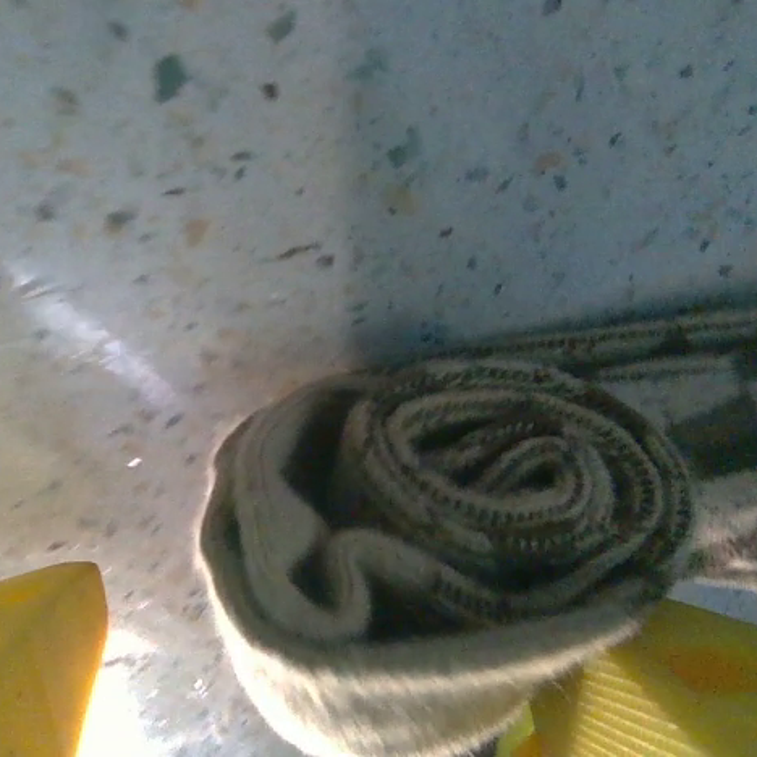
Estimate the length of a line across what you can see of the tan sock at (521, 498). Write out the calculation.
True size ≈ 4.7 cm
Opposite edges: (487, 342), (560, 674)
Apparent size = √((560 - 487)² + (674 - 342)²) = 340 px
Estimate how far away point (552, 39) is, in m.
0.07
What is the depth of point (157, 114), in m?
0.06
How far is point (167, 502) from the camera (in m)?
0.10
